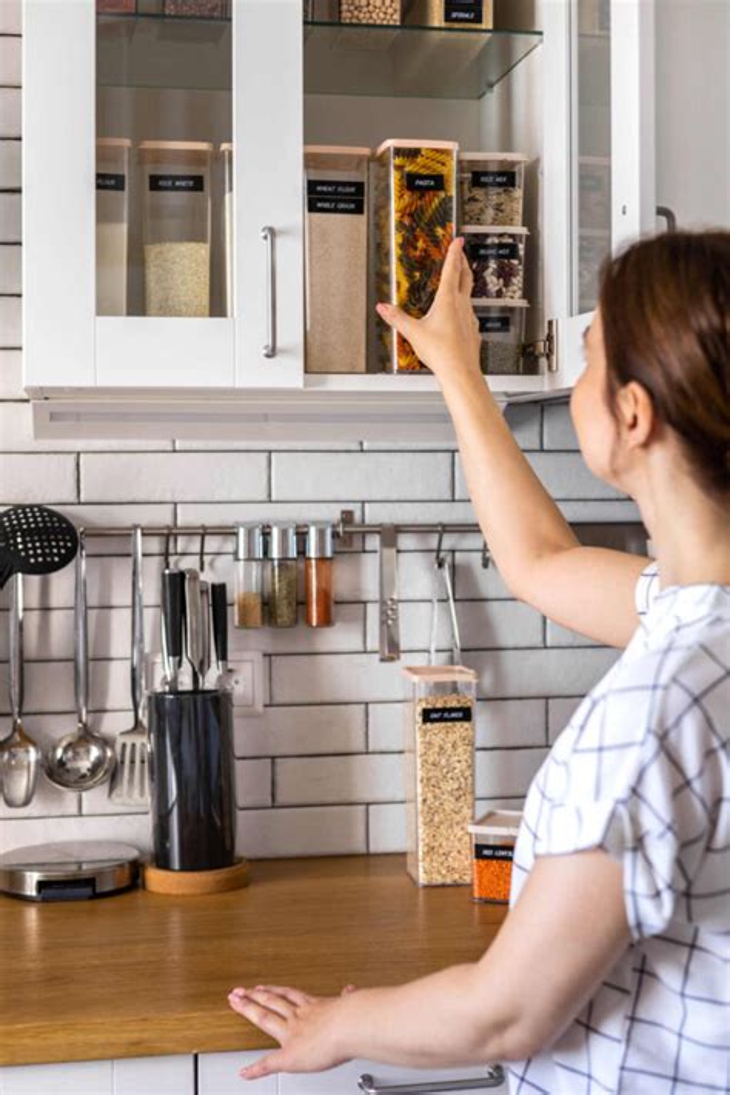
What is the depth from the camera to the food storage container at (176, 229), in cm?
195.6
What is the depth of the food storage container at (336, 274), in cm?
200.4
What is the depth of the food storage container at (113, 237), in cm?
193.4
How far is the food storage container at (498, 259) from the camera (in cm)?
206.4
